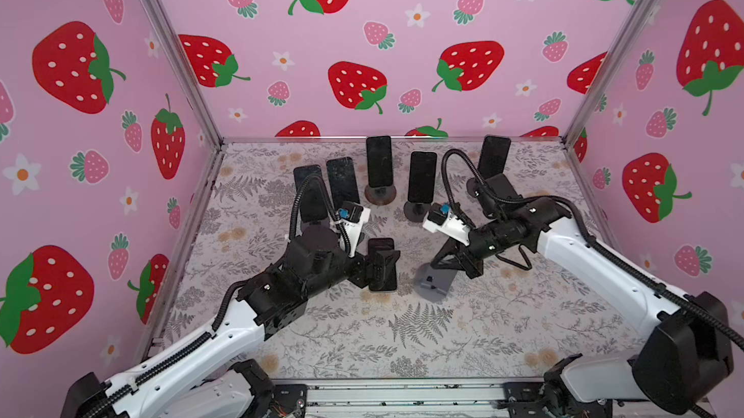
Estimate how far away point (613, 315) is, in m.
0.871
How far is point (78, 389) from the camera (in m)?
0.413
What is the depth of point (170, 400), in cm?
44.5
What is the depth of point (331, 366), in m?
0.806
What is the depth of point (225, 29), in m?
0.968
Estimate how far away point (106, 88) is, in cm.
76.9
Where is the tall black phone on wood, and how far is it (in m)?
(380, 166), 1.008 m
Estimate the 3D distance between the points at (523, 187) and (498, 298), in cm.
36.5
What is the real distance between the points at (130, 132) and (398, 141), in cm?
74.7
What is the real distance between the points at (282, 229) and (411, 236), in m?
0.353
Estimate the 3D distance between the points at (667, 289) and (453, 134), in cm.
85.8
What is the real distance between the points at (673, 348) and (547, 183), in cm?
76.8
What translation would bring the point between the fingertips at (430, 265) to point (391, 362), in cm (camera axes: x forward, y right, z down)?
4.3, -7.8, 22.4
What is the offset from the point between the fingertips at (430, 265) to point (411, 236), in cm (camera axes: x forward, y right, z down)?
24.1, -1.7, -2.0
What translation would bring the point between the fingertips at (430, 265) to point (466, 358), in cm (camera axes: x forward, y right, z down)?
5.3, 8.7, 22.0
